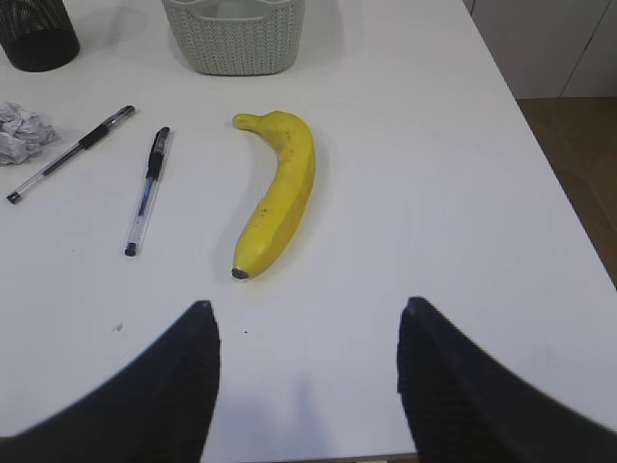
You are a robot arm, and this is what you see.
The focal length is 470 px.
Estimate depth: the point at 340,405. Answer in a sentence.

In this image, the depth of the point at 340,405 is roughly 32.0 centimetres.

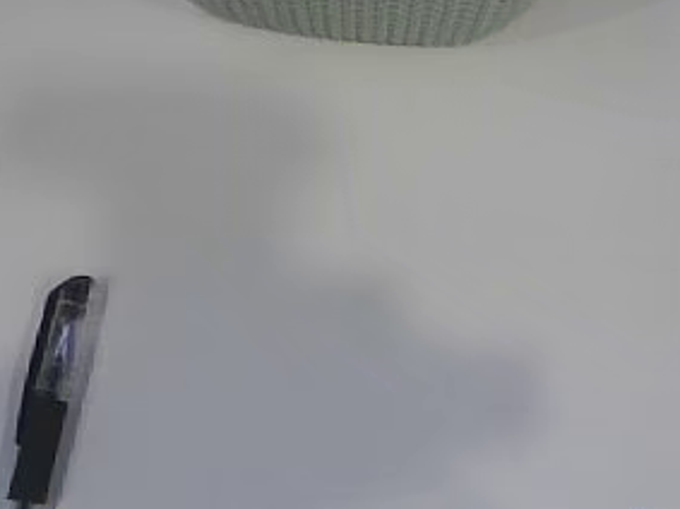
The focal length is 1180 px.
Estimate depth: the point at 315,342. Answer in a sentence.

In this image, the depth of the point at 315,342 is roughly 36.6 centimetres.

